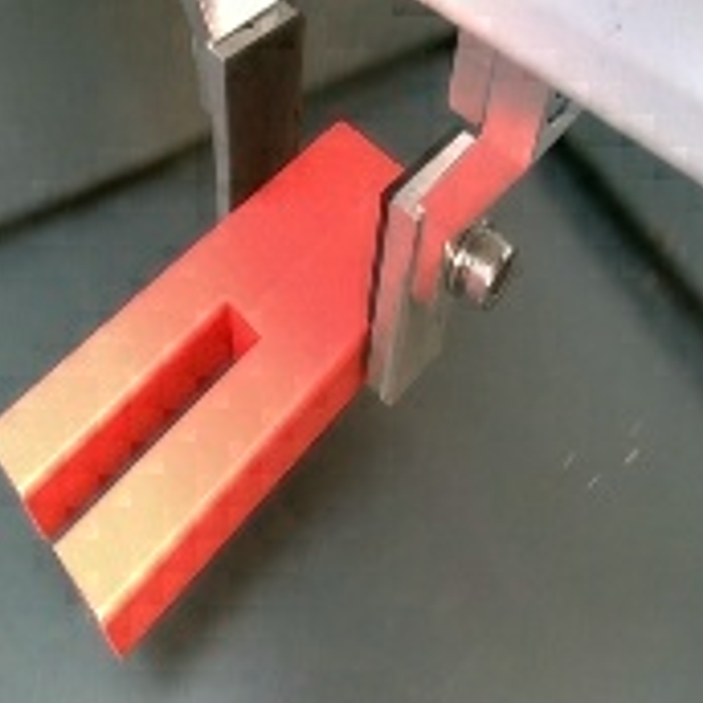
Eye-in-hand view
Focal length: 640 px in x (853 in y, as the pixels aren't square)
[INFO] the point at (141,439) depth value: 13.7 cm
[INFO] Distance (the point at (141,439), the point at (153,553)): 3.1 cm
[INFO] sensor-to-point at (22,185) distance: 18.6 cm
